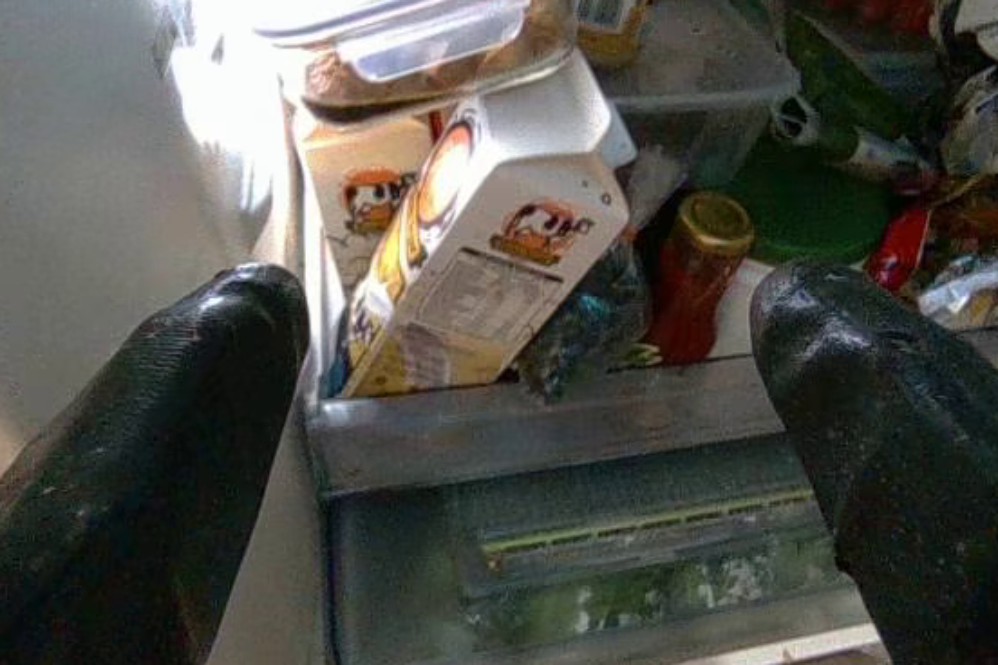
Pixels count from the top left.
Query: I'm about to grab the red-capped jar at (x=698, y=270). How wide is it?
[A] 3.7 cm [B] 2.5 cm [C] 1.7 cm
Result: A
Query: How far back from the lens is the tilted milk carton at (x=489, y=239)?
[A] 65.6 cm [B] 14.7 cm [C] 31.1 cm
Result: C
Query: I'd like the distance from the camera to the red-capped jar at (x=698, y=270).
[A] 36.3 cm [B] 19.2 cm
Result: A
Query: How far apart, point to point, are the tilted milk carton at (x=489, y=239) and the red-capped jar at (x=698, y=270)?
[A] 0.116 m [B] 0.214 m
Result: A
